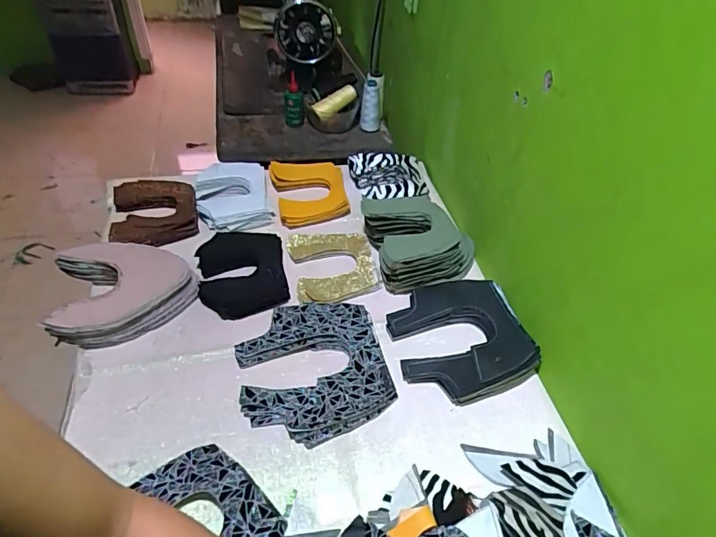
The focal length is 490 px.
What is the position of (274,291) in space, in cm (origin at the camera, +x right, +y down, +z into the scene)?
(-12.6, 3.6, 76.4)

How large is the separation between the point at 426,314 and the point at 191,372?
33.8cm

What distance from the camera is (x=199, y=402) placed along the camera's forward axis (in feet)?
2.064

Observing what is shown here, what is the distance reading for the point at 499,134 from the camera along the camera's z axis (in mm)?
751

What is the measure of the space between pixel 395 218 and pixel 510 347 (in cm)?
29.3

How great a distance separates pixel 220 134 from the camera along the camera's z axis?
1.188 m

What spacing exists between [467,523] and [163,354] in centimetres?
44.7

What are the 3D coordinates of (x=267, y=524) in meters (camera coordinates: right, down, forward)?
(-0.092, 0.265, 0.516)

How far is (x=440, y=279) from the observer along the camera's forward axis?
0.789 m

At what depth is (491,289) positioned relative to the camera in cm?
74.7

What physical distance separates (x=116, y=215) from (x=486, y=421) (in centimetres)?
71.1

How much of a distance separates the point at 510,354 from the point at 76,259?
636 mm

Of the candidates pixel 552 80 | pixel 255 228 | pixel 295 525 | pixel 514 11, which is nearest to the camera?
pixel 295 525

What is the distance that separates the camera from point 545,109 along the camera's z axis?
0.620 metres

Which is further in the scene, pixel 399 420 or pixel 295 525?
pixel 399 420

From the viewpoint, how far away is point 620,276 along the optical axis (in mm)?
533

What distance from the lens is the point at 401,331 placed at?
0.719m

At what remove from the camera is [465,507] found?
1.665 ft

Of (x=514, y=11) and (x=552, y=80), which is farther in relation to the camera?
(x=514, y=11)

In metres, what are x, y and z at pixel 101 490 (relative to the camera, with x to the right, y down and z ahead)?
(-0.159, 0.139, 0.320)

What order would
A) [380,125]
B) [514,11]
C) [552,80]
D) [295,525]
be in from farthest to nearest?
[380,125] → [514,11] → [552,80] → [295,525]

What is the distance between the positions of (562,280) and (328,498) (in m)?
0.397

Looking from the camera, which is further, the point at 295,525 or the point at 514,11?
the point at 514,11
